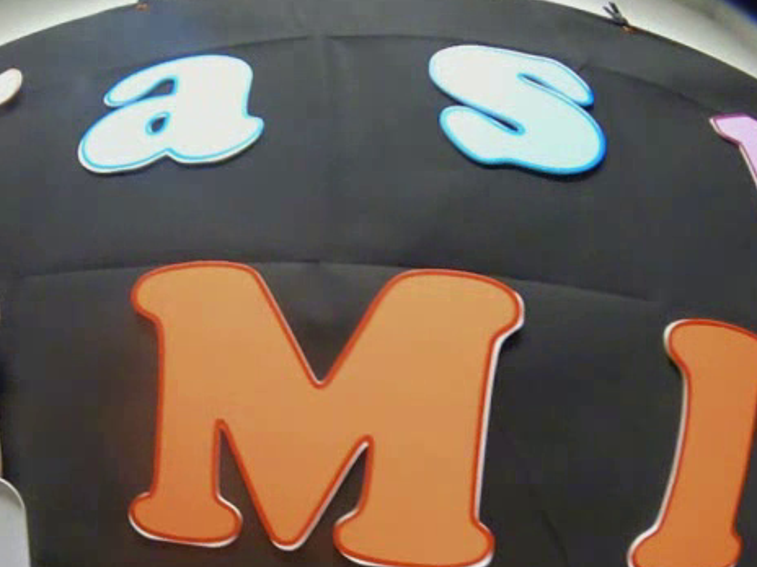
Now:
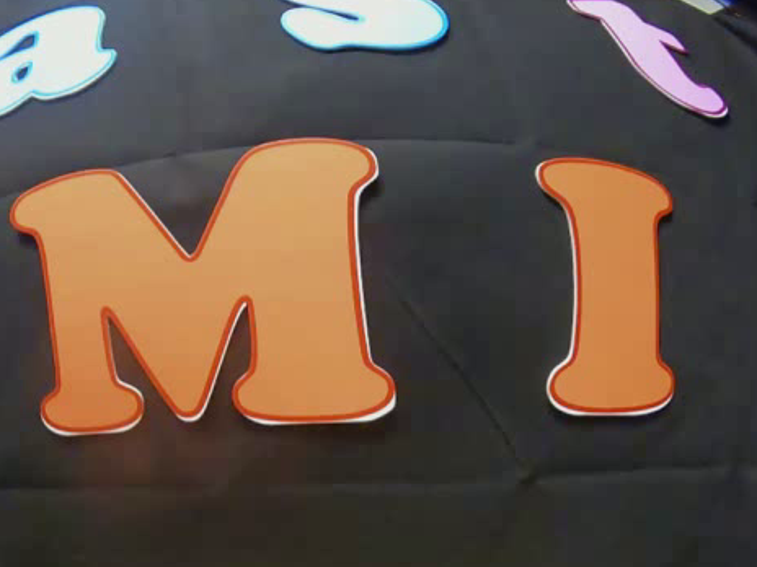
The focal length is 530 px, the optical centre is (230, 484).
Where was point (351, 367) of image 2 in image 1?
[457, 523]
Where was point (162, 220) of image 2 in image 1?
[295, 336]
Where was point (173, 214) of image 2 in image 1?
[308, 331]
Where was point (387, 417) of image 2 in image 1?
out of view
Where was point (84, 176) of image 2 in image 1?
[219, 267]
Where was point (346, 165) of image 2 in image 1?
[492, 308]
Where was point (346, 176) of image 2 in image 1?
[491, 322]
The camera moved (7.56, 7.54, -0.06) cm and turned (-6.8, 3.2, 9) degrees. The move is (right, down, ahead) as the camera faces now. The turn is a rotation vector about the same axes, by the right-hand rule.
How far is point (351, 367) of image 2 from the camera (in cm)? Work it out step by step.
In image 1: (457, 523)
Lens distortion: too large to triangulate
Depth: about 50.6 cm
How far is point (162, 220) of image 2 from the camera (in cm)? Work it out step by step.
In image 1: (295, 336)
Lens distortion: too large to triangulate
Depth: about 47.7 cm
